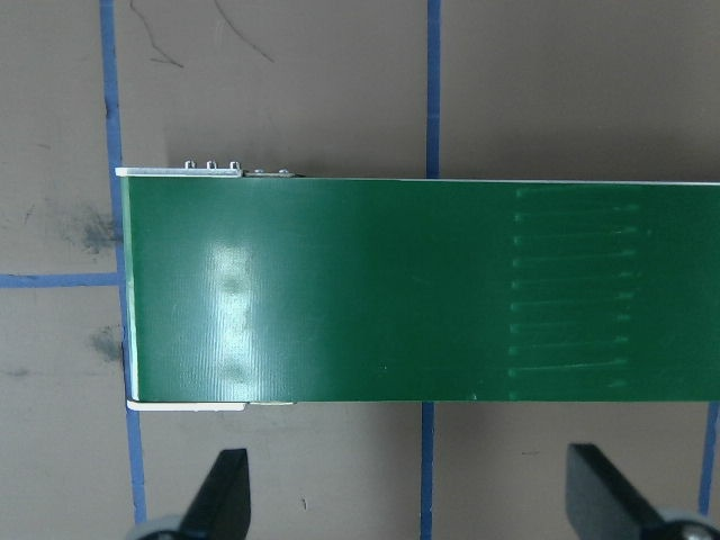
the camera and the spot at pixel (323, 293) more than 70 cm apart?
No.
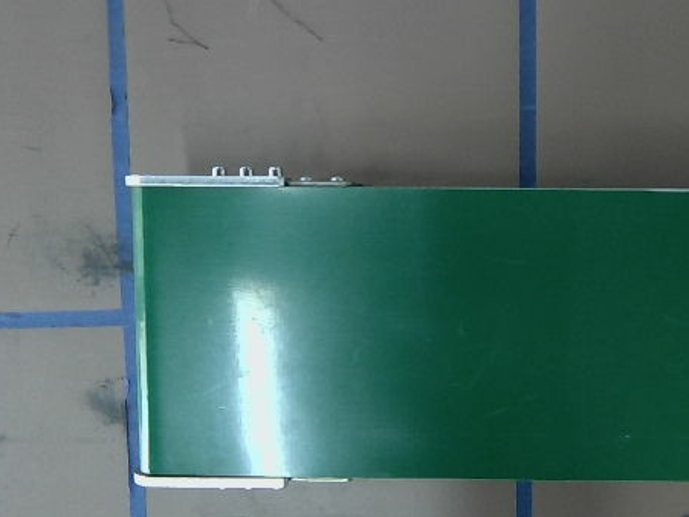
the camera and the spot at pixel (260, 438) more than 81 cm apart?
No.
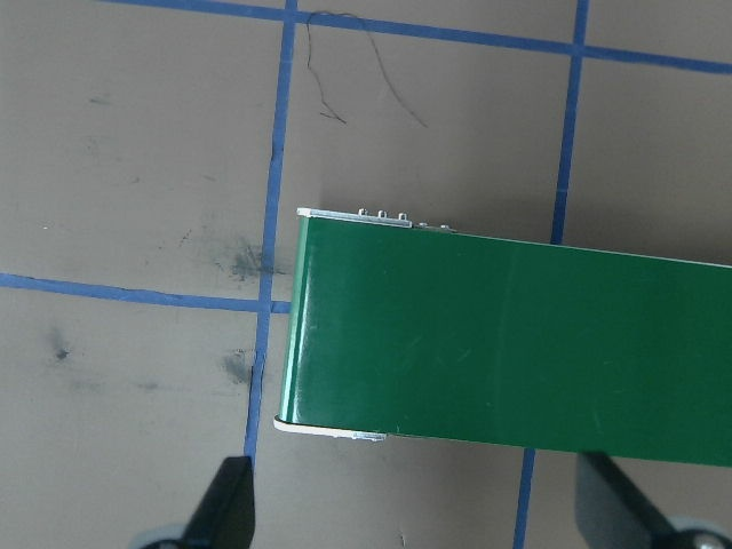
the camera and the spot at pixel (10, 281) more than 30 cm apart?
Yes.
